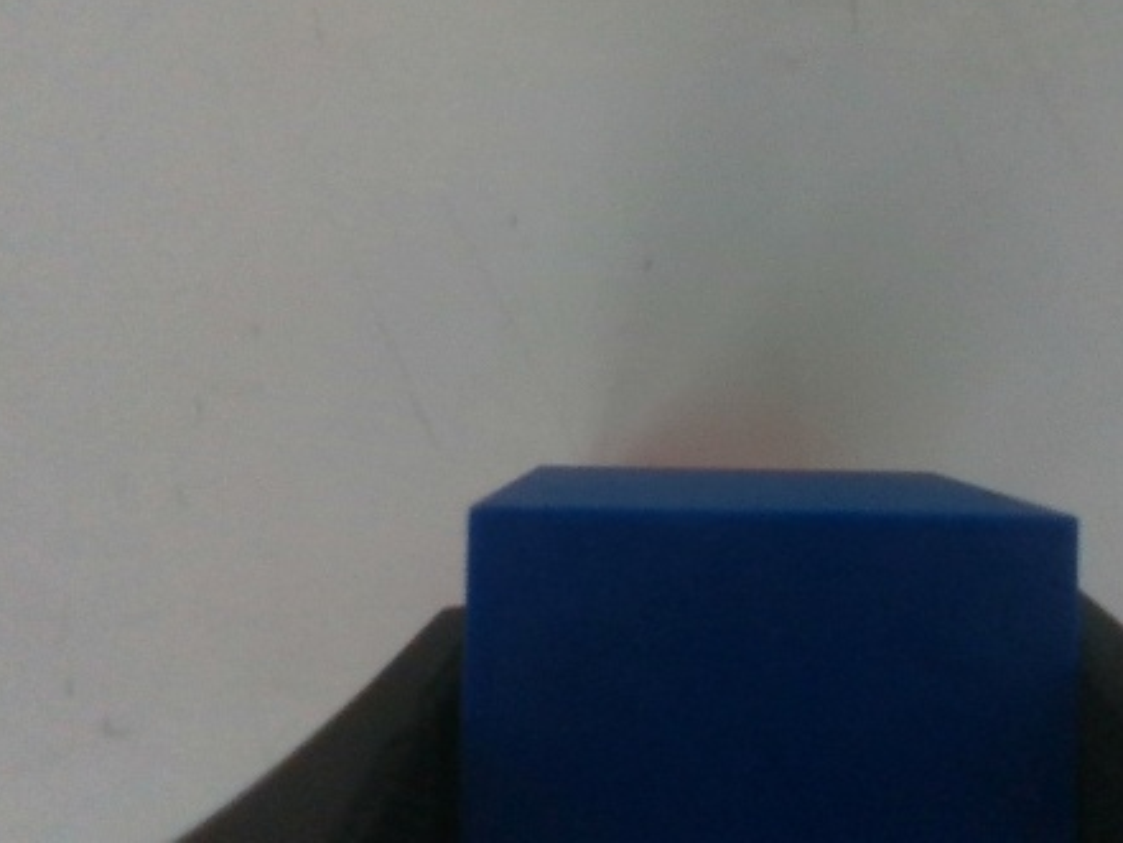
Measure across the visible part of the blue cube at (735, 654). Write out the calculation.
Actual size: about 5.3 cm
Opposite edges: (464, 654), (1075, 654)
Apparent size = 1075 - 464 = 611 px
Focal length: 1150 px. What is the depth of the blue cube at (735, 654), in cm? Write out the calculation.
Distance from the camera = focal length * actual size / apparent size = 1150 * 5.3 / 611 = 10.0 cm
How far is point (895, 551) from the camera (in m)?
0.109
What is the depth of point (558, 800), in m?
0.103
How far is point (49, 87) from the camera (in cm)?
24.1
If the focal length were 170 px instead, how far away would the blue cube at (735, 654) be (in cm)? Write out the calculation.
Distance from the camera = focal length * actual size / apparent size = 170 * 5.3 / 611 = 1.5 cm
